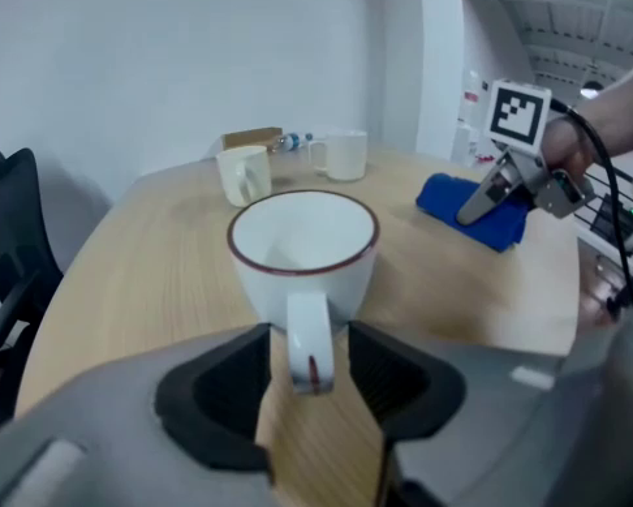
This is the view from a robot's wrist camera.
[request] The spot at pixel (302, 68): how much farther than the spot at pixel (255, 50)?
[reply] Around 0.128 m, I think.
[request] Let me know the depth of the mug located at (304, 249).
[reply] It's about 0.141 m away.
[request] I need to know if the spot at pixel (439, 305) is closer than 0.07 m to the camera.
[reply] Nope.
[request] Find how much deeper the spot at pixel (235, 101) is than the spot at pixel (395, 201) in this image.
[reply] Looks like 0.276 m.
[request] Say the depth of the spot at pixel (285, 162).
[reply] Depth: 0.532 m.
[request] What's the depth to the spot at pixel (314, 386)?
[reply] About 0.071 m.
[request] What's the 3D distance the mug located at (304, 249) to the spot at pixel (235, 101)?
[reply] Approximately 0.812 m.
